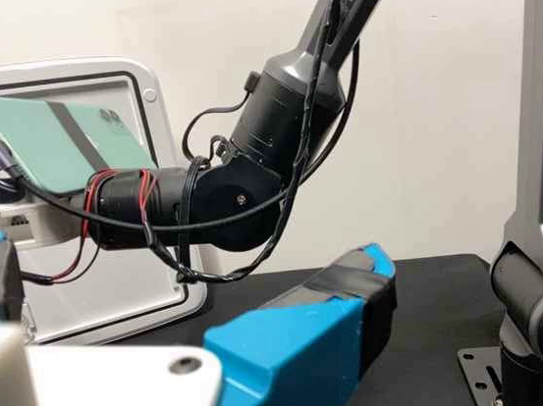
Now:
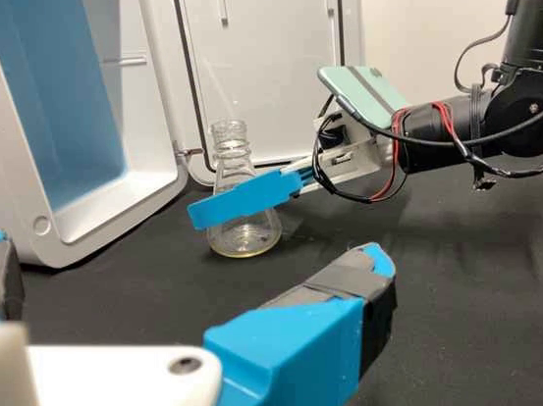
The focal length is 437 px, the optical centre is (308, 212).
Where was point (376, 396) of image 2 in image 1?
out of view
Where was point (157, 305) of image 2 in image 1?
out of view
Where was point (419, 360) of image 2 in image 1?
out of view
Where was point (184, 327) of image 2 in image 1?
out of view
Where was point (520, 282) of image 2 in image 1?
out of view
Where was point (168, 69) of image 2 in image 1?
out of view
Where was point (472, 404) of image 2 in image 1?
out of view
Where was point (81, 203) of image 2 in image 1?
out of view
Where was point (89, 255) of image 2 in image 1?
out of view
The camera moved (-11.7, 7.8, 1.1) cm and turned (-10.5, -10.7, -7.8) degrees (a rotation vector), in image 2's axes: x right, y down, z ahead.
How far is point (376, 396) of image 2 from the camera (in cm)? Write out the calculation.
Match in image 1: out of view, so can't triangulate
Depth by eye ≈ 27.9 cm
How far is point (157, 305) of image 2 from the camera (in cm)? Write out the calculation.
Match in image 1: out of view, so can't triangulate
Depth by eye ≈ 39.1 cm
